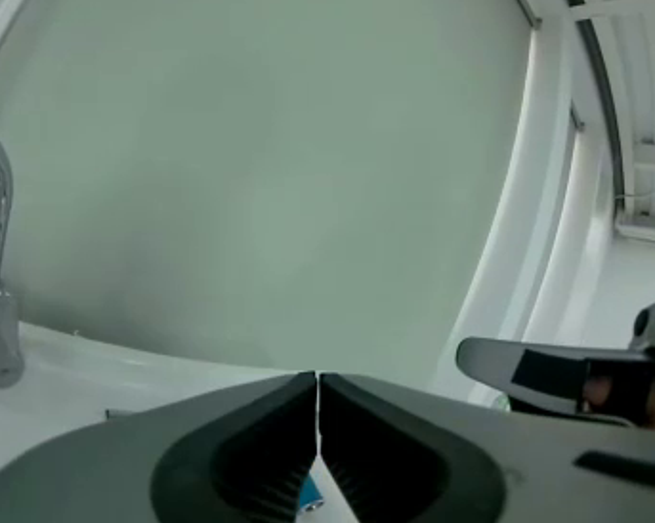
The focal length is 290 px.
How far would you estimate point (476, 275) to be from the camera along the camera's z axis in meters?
1.189

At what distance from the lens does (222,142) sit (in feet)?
1.709

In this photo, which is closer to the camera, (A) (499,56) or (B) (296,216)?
(B) (296,216)

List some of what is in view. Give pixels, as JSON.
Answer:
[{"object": "blue handle", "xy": [308, 495]}]

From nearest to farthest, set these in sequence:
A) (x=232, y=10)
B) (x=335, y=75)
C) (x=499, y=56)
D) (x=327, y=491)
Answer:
(x=327, y=491) → (x=232, y=10) → (x=335, y=75) → (x=499, y=56)

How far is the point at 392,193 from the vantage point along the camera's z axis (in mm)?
800

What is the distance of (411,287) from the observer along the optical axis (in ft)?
3.131

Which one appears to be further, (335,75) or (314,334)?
(314,334)

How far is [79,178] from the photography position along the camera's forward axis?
398 millimetres

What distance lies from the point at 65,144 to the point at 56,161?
35 mm

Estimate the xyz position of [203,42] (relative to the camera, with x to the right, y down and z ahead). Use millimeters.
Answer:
(-241, -424, 442)

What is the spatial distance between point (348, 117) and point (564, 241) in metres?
1.999

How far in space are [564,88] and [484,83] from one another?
1.959ft

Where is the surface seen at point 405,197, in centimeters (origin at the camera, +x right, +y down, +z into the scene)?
(23.4, -18.8, 83.3)

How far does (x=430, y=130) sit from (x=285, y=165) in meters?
0.512

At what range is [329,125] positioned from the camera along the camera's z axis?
0.637 metres

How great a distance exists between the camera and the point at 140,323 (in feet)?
1.713

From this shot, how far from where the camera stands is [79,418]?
0.250m
